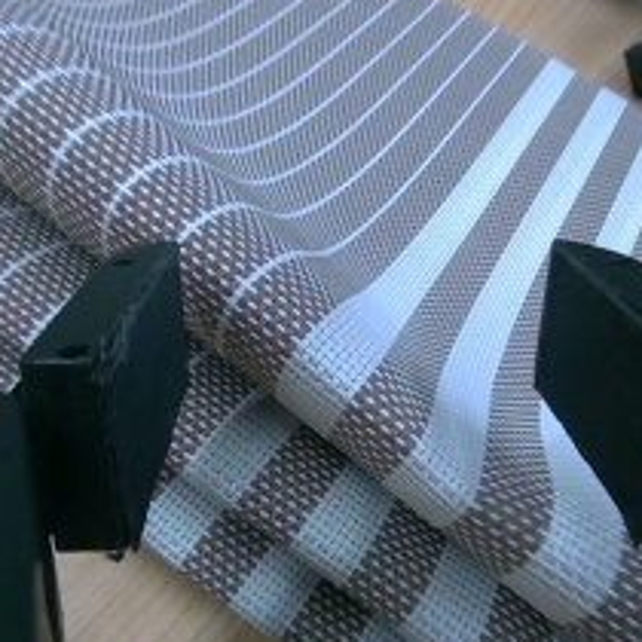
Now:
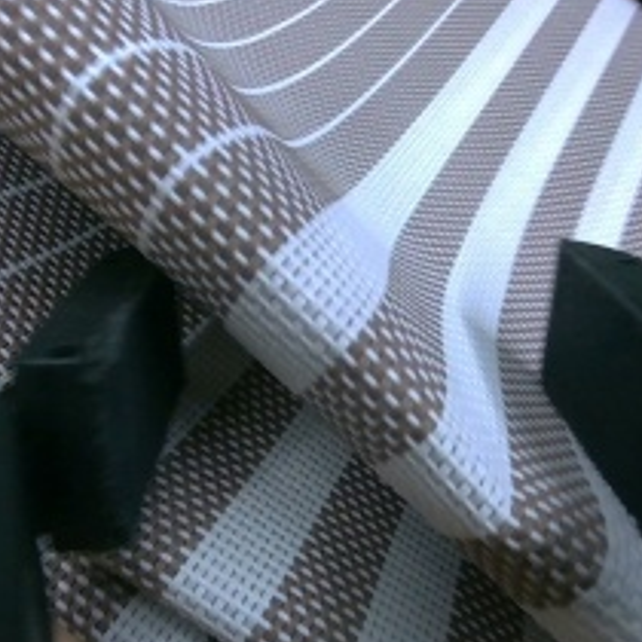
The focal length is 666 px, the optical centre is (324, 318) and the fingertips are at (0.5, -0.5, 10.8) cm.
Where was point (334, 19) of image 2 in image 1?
[360, 145]
